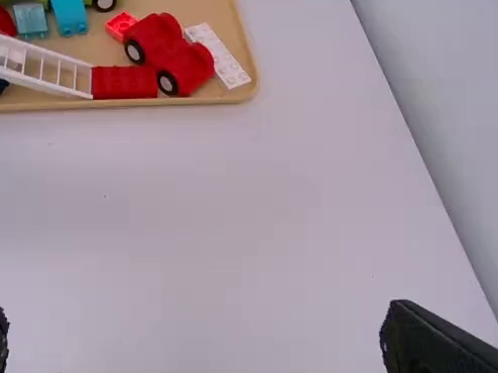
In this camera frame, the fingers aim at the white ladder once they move up.
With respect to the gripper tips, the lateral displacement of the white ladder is 7 in to the left.
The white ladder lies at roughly 15 in from the camera.
